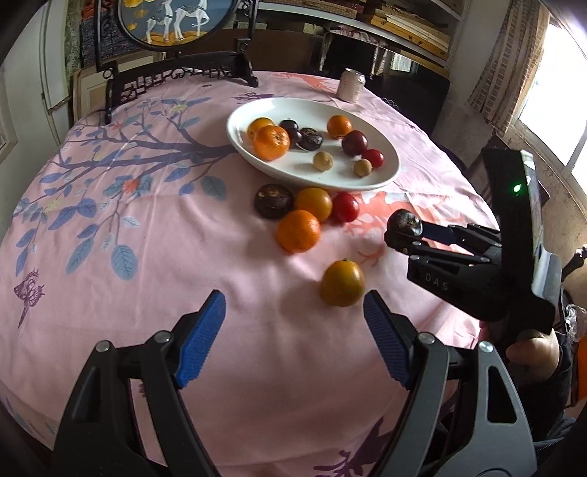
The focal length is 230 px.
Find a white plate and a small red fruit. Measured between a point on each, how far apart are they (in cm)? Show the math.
White plate: pixel (296, 166), depth ≈ 27.8 cm
Small red fruit: pixel (345, 206), depth ≈ 22.6 cm
Offset in the image plane ≈ 7.5 cm
Depth offset = 27.8 − 22.6 = 5.2 cm
Distance = √(offset in the image plane² + depth offset²) = √(7.5² + 5.2²) = 9.1 cm
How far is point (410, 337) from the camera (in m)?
0.073
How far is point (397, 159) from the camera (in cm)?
29.5
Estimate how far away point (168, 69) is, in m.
0.371
